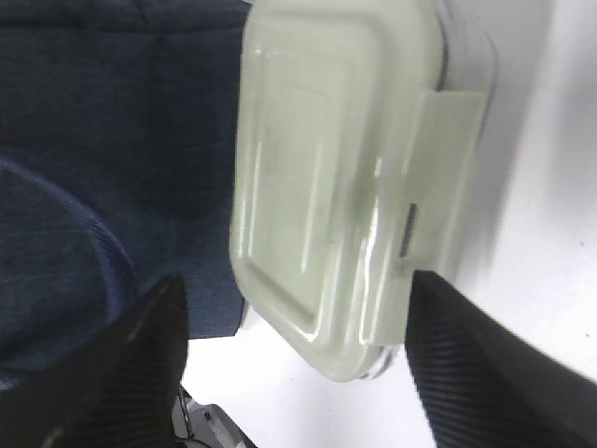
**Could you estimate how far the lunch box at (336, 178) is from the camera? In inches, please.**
6.0 inches

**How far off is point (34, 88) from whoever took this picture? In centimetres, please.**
20.6 centimetres

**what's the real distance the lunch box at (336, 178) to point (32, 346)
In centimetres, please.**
17.0 centimetres

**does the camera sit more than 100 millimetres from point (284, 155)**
yes

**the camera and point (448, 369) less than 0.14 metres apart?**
yes

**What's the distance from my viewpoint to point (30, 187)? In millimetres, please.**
201 millimetres

